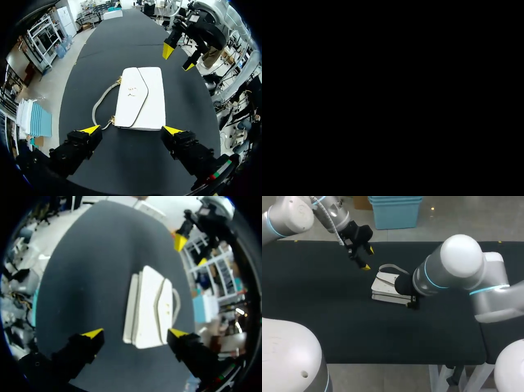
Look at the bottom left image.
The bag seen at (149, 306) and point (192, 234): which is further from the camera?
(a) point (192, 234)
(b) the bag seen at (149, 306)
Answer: (a) point (192, 234)
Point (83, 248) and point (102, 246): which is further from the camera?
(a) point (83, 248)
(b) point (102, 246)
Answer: (b) point (102, 246)
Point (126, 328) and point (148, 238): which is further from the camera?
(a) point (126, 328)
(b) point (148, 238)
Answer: (b) point (148, 238)
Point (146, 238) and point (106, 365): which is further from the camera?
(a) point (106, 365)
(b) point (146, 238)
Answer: (b) point (146, 238)
